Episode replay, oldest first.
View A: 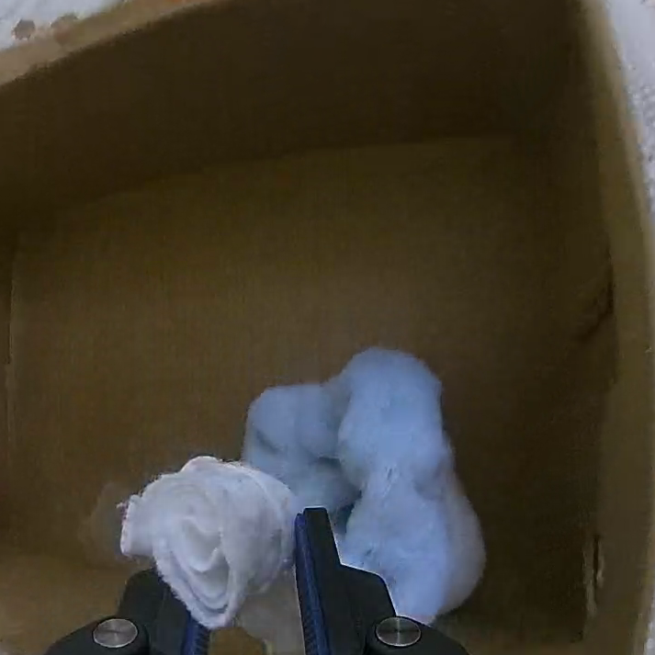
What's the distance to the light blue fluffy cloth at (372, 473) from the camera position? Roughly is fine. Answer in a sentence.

The light blue fluffy cloth at (372, 473) is at a depth of 148 millimetres.

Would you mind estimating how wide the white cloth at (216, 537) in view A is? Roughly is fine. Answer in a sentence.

The span of the white cloth at (216, 537) in view A from edge to edge is 30 millimetres.

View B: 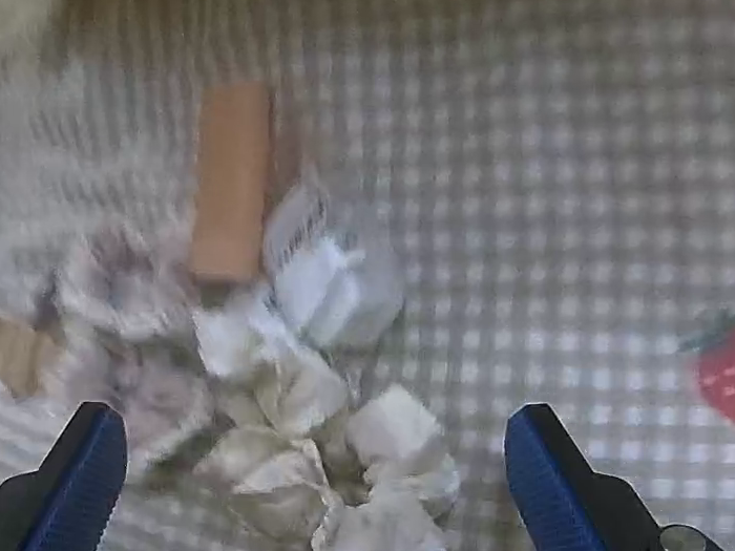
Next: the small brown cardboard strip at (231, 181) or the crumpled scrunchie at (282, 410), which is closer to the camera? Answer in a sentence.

Of the two, the small brown cardboard strip at (231, 181) and the crumpled scrunchie at (282, 410), the one nearest the camera is the crumpled scrunchie.

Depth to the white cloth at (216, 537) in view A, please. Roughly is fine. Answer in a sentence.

From where the picture was taken, the white cloth at (216, 537) in view A is about 97 millimetres away.

